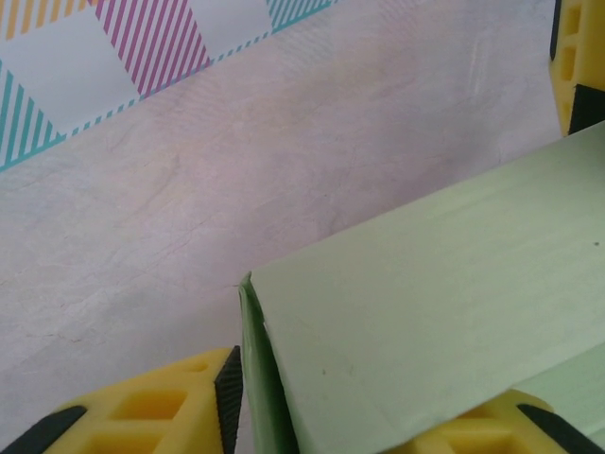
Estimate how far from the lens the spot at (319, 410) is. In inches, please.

about 2.5in

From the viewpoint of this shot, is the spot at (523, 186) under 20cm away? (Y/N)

Y

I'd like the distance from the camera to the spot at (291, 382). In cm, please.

about 6.7cm

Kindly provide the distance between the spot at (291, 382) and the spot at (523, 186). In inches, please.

about 2.8in

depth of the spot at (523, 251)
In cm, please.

about 7.7cm

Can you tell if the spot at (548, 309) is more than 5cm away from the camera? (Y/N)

Y

